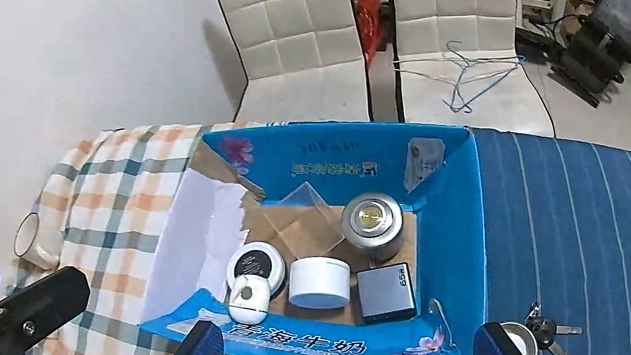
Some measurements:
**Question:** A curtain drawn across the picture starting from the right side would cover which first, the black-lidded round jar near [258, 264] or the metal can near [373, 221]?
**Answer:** the metal can

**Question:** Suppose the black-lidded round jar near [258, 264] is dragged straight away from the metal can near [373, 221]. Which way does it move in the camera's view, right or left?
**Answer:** left

